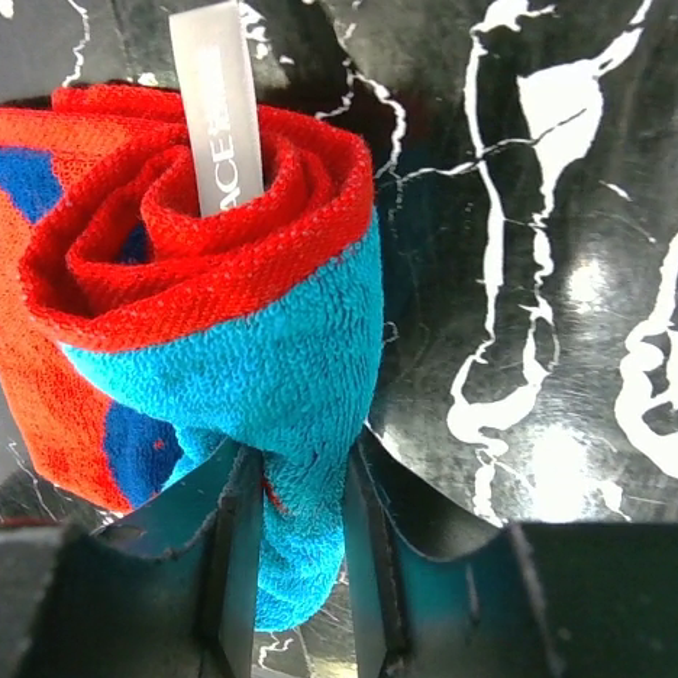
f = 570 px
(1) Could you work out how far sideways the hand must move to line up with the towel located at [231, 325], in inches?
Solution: Left: 0.4 in.
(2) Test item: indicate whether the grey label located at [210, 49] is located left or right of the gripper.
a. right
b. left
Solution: b. left
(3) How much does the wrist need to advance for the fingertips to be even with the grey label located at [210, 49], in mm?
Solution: 25 mm.
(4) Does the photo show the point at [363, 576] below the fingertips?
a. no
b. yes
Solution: b. yes
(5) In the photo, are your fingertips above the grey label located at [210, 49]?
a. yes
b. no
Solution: b. no
